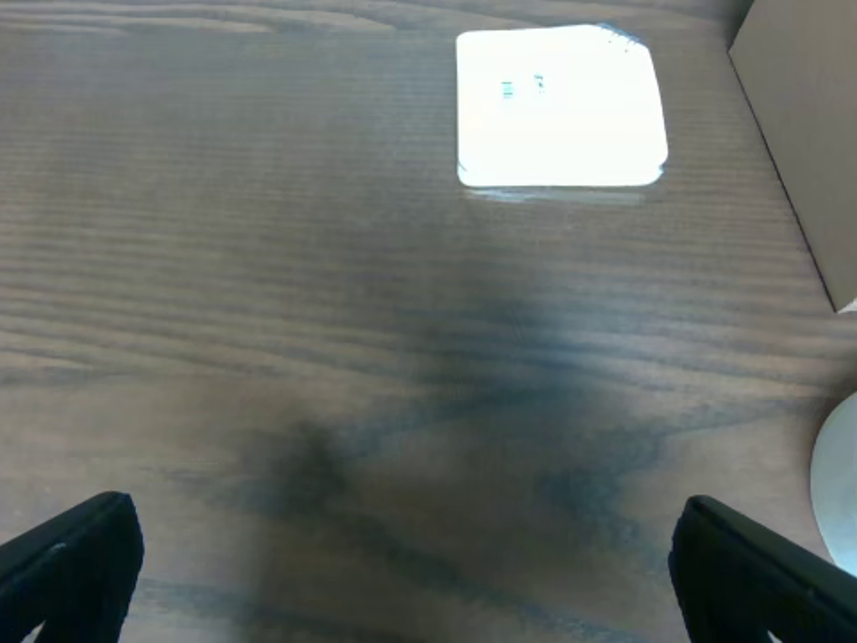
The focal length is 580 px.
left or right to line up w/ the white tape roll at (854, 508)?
right

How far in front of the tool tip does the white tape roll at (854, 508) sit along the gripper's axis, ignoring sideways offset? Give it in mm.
approximately 47 mm

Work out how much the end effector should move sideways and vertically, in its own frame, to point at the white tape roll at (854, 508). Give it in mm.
right 123 mm; down 41 mm

